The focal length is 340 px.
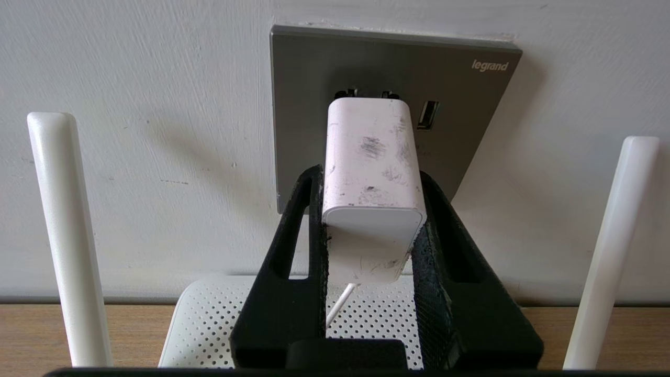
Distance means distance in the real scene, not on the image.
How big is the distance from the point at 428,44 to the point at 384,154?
0.139 feet

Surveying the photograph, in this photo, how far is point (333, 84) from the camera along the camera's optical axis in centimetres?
12.4

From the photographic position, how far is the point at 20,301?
232mm

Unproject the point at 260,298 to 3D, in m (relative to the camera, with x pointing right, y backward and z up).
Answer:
(-0.017, -0.078, -0.024)

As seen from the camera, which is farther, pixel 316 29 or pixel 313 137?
pixel 313 137

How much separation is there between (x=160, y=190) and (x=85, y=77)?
0.06 meters

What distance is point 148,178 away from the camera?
6.44 inches

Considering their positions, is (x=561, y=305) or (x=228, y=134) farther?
(x=561, y=305)

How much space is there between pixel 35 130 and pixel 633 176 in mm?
234

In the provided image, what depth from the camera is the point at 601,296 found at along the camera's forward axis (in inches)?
6.29

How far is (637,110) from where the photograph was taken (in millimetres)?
146

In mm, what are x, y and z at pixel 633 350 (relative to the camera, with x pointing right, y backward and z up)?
(222, -253, -116)

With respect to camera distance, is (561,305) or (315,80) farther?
(561,305)

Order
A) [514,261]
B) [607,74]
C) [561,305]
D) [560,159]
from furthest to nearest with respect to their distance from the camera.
[561,305] → [514,261] → [560,159] → [607,74]

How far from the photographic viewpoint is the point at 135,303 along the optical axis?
0.24 metres

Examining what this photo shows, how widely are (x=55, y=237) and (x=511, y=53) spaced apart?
181 millimetres

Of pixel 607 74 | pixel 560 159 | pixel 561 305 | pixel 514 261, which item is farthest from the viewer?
pixel 561 305

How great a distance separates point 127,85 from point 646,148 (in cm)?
21.2

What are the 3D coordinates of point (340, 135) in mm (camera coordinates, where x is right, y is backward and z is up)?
(1, -111, 19)

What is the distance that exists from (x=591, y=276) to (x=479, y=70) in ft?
0.38

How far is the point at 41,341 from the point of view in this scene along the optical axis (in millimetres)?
211

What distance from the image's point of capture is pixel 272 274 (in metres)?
0.08

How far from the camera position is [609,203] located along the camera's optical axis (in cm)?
15.1
